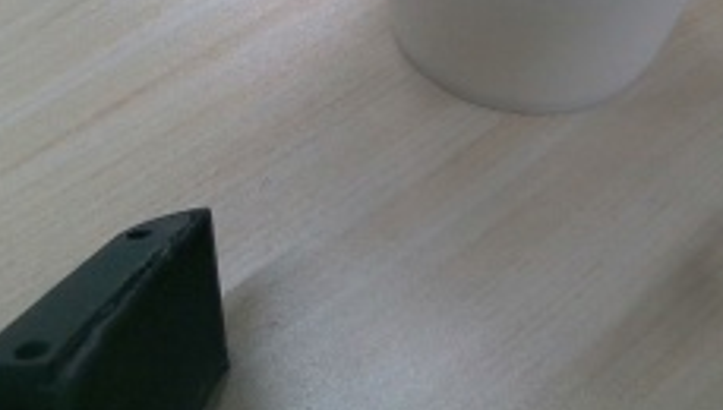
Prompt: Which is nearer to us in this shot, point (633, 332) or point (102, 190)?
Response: Going with point (633, 332).

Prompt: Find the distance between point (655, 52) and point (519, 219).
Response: I'd say 40 millimeters.

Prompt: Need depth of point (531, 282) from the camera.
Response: About 103 millimeters.

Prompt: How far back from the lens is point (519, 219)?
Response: Looks like 108 millimeters.

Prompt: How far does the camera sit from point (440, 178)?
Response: It's 114 millimeters away.

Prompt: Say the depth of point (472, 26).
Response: The camera is 103 millimeters from point (472, 26).

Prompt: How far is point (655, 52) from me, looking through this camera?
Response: About 115 millimeters.

